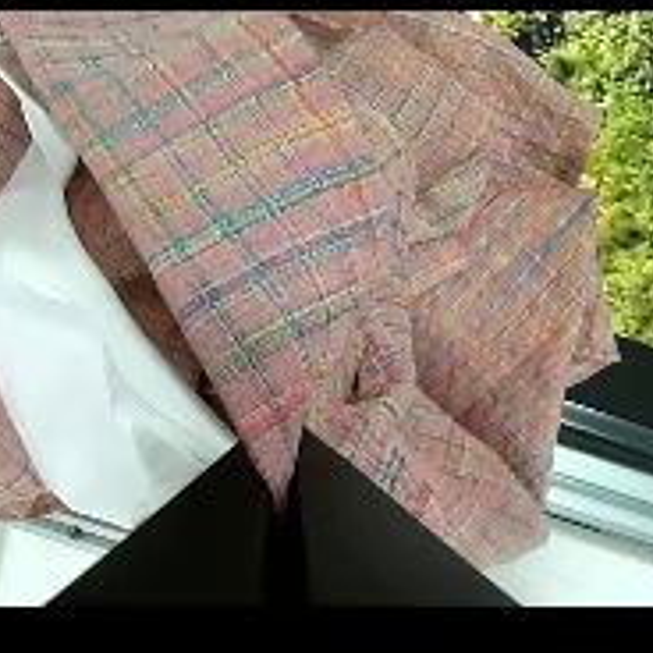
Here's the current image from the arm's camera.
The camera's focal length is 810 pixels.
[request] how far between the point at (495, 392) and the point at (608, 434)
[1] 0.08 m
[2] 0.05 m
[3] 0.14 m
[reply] 1
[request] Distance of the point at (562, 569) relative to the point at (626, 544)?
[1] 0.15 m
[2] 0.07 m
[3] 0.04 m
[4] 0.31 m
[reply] 3
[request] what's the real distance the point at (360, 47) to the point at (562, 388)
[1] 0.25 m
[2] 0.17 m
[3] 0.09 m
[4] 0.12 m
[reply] 2
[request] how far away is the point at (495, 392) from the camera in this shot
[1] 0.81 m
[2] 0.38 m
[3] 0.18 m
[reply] 2
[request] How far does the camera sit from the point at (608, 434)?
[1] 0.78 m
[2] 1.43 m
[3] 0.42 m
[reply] 3
